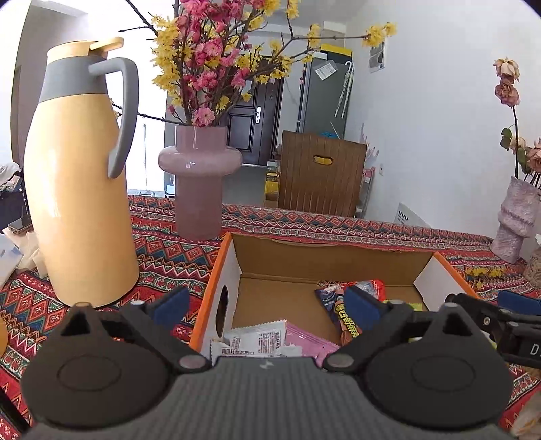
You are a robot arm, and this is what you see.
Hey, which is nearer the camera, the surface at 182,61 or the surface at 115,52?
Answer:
The surface at 182,61.
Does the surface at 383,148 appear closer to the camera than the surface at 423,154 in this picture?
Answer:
No.
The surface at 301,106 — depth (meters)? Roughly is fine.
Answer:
About 2.8 metres.
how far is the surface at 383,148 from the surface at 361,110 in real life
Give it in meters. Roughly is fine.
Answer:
About 0.7 metres.
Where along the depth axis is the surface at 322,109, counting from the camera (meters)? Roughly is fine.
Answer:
About 2.7 metres.
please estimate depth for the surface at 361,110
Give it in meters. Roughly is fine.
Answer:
About 2.2 metres.
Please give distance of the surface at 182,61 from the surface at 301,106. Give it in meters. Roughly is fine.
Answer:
About 2.9 metres.
